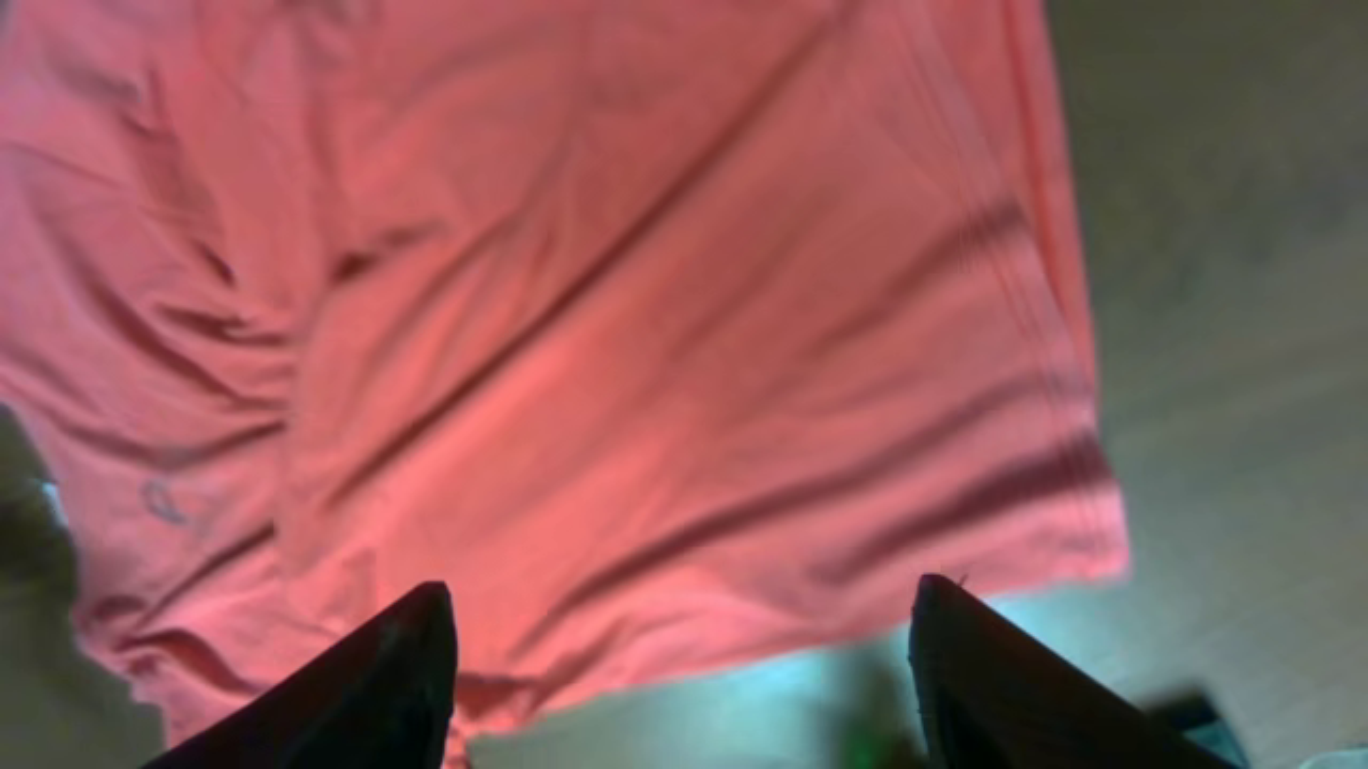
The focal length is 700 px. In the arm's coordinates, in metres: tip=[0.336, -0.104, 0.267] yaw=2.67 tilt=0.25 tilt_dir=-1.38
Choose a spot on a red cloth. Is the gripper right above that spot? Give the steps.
Red cloth: pixel (548, 302)
Where the gripper would land: (763, 329)
Offset right in the picture ~ -0.117 m
Offset up in the picture ~ 0.011 m
Picture right, in the arm's axes = (cos(yaw), sin(yaw)) = (cos(2.67), sin(2.67)) = (-0.891, 0.454)
Picture up, in the arm's axes = (-sin(yaw), cos(yaw)) = (-0.454, -0.891)
Move = offset right * picture right + offset up * picture up = -0.117 * (-0.891, 0.454) + 0.011 * (-0.454, -0.891) = (0.099, -0.063) m
Target = tip + move = (0.336, -0.104) + (0.099, -0.063) = (0.435, -0.167) m
Distance to move = sqrt(0.099**2 + (-0.063)**2) = 0.117 m
Lined up (within 0.02 m)? 0.117 >= 0.02, so no
